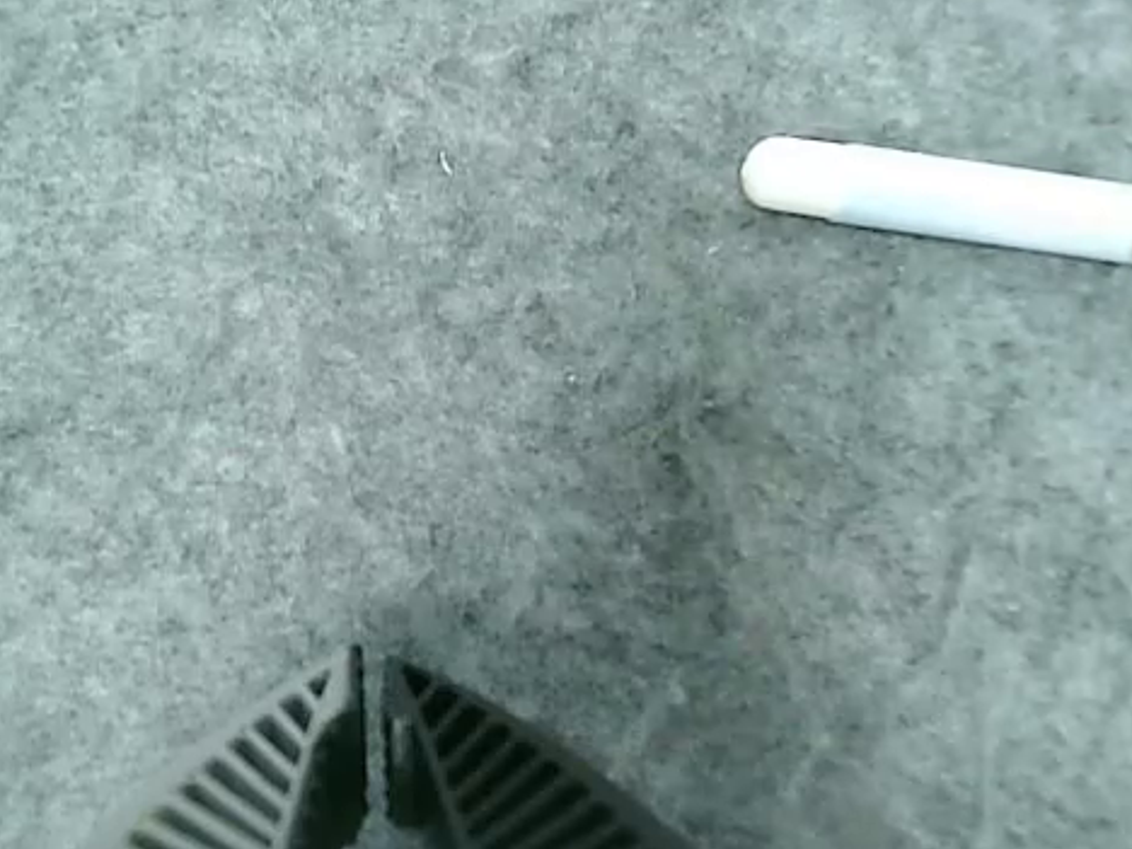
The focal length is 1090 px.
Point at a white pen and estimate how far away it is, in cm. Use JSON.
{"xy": [874, 187], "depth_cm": 17.1}
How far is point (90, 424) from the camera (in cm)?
16.0
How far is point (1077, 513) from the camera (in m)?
0.168
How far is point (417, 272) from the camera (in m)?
0.170
